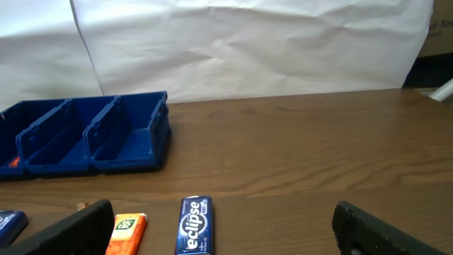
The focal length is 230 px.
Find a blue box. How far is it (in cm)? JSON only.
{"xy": [195, 226], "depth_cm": 26.1}
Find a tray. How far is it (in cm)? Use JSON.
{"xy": [128, 144], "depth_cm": 45.4}
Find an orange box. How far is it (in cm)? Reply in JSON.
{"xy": [128, 230], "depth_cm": 26.8}
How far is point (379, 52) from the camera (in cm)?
58.6
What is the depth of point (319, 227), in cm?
27.9
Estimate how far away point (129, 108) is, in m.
0.480
